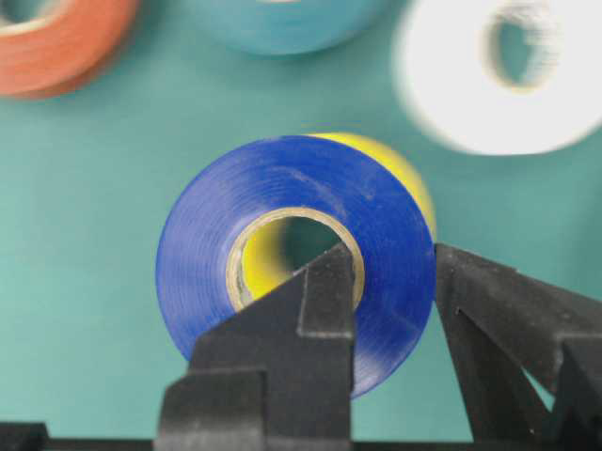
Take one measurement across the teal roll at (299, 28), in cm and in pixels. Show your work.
Physical span ≈ 5.8 cm
Edges: (203, 28), (363, 28)
Span in pixels = 363 − 203 = 160 px
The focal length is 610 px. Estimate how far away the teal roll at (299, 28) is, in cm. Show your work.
Depth = focal length × physical span / span in pixels = 610 × 5.8 / 160 = 22.1 cm
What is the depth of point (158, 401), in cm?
23.3
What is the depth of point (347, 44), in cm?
22.5
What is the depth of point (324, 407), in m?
0.075
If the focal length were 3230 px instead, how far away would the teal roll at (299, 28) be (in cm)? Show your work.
Depth = focal length × physical span / span in pixels = 3230 × 5.8 / 160 = 117.1 cm
